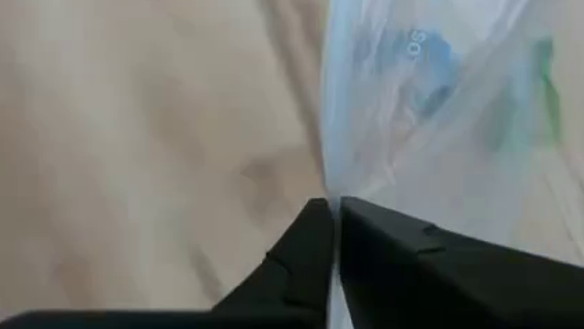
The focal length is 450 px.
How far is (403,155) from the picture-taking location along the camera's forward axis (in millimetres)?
229

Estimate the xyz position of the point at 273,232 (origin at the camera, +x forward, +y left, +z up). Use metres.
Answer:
(0.223, 0.009, -0.033)

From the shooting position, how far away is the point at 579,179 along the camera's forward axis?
0.242m

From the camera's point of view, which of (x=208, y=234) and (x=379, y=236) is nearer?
(x=379, y=236)

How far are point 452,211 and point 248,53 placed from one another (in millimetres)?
131

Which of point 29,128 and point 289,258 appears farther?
point 29,128

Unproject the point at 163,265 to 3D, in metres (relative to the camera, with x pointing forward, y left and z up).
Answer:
(0.218, 0.061, -0.048)

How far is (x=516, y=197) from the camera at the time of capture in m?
0.239

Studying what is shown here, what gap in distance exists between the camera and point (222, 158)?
0.216m

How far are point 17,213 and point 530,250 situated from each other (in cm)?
25.7

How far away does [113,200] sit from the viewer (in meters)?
0.211

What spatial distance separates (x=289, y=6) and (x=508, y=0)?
4.41 inches

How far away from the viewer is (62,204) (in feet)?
0.683

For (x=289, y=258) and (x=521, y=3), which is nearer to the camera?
(x=289, y=258)

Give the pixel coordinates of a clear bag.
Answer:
[450, 66]

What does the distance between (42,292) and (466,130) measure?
0.220m

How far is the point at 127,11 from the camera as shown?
20.2 cm

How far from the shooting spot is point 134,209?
0.213 m
